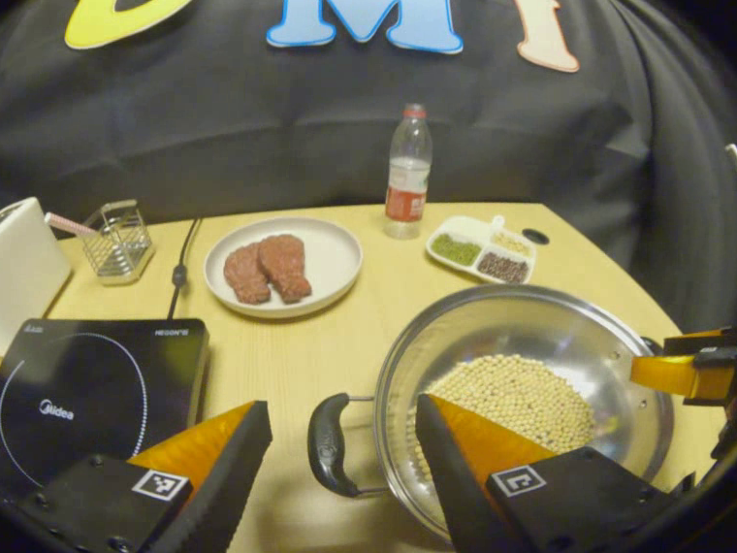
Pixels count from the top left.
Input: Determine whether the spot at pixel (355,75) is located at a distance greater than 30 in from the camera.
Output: No.
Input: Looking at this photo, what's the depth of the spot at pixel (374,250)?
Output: 457 mm.
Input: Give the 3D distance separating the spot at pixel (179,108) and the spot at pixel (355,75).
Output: 292 mm.
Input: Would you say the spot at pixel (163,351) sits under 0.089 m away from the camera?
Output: No.
